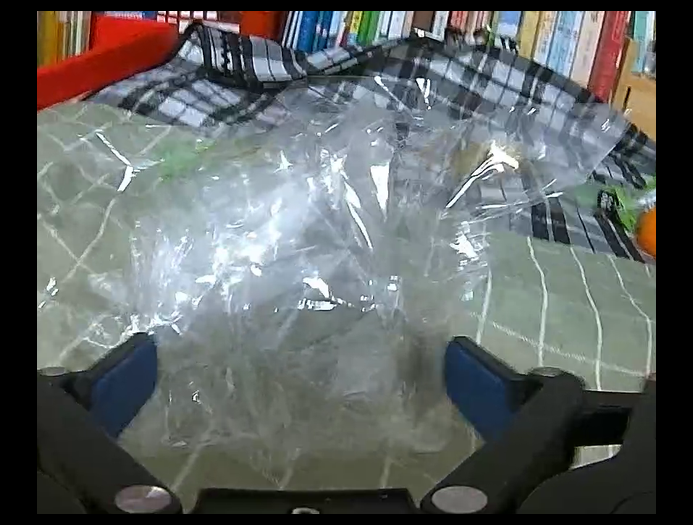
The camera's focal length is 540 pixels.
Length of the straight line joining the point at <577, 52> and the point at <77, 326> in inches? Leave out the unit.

21.2

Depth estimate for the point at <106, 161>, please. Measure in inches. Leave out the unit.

11.5

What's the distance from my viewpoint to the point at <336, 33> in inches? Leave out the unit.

20.6

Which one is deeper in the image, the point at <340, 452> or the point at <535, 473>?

point at <340, 452>

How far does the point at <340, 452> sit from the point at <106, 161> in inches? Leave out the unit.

8.7

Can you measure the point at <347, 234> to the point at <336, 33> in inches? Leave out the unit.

16.9

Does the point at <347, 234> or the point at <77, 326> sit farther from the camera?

point at <77, 326>

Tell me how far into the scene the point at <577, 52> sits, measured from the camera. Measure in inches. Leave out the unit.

20.2

